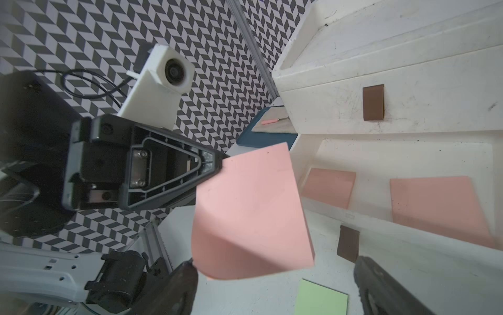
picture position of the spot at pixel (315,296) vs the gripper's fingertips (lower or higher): lower
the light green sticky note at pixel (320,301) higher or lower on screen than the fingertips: lower
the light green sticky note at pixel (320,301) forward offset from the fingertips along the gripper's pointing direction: 8.7 cm
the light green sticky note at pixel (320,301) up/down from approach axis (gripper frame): down: 19.9 cm
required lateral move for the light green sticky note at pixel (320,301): right
